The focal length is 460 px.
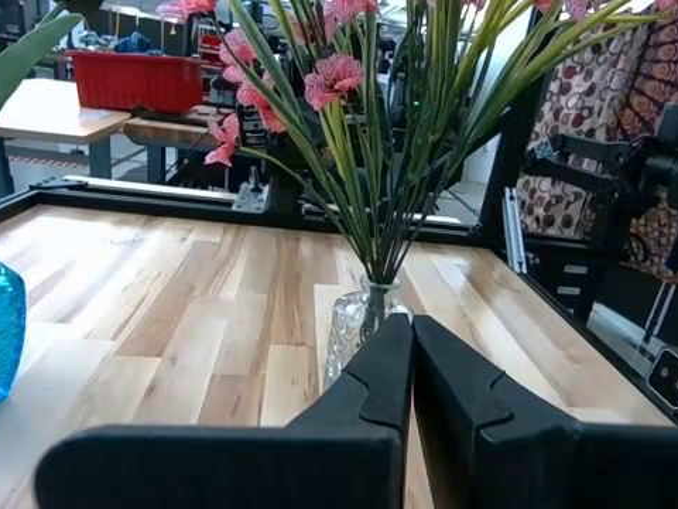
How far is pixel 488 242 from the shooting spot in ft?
2.607

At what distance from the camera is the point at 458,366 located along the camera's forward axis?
0.076m

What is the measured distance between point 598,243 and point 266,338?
68.1 centimetres

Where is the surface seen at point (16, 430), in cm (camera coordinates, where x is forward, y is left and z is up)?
(31.3, 21.1, -11.6)

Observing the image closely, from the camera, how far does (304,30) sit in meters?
0.253

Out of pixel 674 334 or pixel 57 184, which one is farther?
pixel 674 334

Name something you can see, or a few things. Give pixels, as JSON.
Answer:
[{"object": "clear vase", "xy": [359, 324]}]

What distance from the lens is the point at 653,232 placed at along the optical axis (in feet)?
7.968

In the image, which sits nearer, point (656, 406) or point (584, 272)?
point (656, 406)

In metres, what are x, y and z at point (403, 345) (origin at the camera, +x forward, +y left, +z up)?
(0.085, -0.012, -0.017)

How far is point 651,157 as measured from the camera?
71.9 cm

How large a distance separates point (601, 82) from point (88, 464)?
3.556 meters

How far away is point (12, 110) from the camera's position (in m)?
1.560

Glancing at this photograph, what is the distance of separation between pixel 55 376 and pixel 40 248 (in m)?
0.282

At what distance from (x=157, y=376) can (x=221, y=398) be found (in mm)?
58

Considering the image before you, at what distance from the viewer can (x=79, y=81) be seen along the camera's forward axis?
1.856 metres

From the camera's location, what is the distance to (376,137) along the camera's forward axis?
26.5 centimetres
